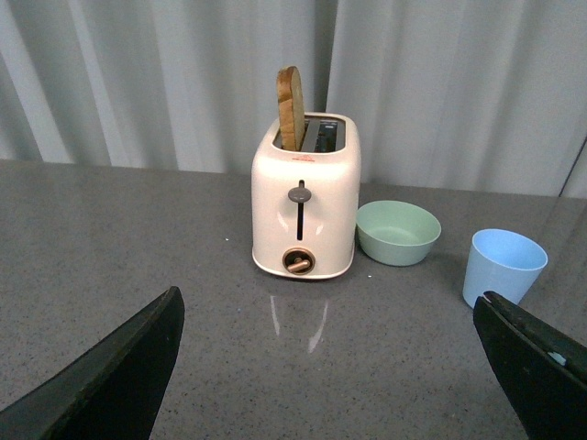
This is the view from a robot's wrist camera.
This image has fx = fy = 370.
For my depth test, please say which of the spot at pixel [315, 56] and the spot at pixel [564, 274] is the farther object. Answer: The spot at pixel [315, 56].
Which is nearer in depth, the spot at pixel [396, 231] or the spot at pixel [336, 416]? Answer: The spot at pixel [336, 416].
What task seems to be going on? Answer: toasting bread
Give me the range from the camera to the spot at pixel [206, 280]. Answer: 47.6 cm.
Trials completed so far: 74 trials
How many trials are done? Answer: 74 trials
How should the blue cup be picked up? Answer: Grip it gently by its sides and keep it upright.
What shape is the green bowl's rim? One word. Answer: round
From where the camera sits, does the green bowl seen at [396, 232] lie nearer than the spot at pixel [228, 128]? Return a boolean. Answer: True
